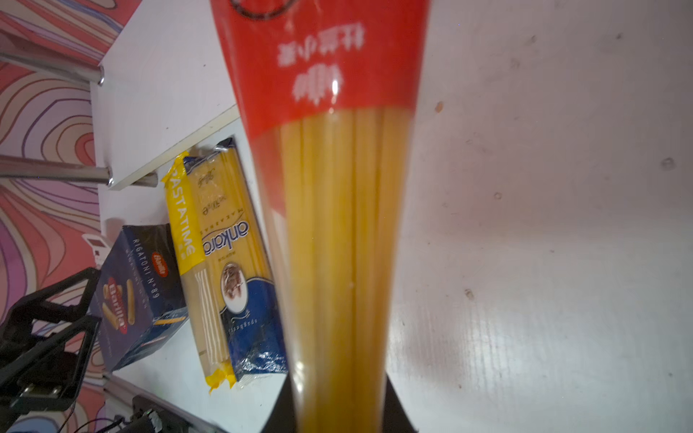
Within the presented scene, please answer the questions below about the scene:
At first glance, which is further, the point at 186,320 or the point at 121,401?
the point at 121,401

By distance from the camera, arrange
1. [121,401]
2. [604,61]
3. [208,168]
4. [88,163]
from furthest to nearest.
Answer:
[88,163]
[121,401]
[208,168]
[604,61]

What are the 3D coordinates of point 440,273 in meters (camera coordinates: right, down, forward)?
(0.085, 0.043, 0.192)

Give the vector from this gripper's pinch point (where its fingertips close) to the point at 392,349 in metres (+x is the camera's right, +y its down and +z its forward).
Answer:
(0.053, 0.061, 0.120)

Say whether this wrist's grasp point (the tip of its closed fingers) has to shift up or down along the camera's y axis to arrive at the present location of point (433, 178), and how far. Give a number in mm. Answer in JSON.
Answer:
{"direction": "up", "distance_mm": 78}

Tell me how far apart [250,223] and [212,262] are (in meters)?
0.07

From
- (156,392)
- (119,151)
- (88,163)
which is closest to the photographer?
(119,151)

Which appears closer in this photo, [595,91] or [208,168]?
[595,91]

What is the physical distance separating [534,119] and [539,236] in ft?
0.23

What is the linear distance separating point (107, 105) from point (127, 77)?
86 millimetres

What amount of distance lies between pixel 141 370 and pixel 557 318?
0.68 meters

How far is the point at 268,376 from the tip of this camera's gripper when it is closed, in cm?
25.6

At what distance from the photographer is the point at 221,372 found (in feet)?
0.97

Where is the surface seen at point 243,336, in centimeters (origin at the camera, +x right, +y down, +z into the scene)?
(-10.3, 13.0, 27.8)

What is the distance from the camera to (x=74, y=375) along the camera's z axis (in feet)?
0.82

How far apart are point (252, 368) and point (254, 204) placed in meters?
0.18

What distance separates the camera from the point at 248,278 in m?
0.28

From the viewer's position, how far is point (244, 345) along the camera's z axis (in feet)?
0.91

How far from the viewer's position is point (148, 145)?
31.4 cm

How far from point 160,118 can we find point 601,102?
0.40 meters

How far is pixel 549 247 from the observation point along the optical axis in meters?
0.15

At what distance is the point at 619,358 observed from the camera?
14.0cm

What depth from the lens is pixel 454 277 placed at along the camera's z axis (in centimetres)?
18.7

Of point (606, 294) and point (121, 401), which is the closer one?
point (606, 294)

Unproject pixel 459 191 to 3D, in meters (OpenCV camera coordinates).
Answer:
(0.096, -0.017, 0.183)

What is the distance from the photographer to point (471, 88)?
177mm

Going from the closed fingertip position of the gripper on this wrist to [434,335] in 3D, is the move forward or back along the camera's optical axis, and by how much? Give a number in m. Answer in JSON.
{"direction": "forward", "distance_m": 0.101}
